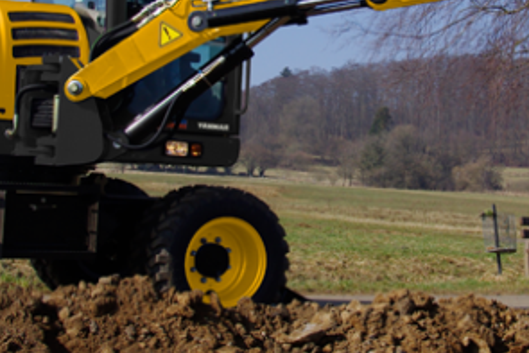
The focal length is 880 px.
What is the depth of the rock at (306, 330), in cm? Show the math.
Endpoints: (283, 342), (331, 311)
Real span ≈ 39.7 cm
Apparent span = √((331 − 283)² + (342 − 311)²) = 57 px
Distance from the camera = focal length × real span / apparent span = 880 × 39.7 / 57 = 612.9 cm
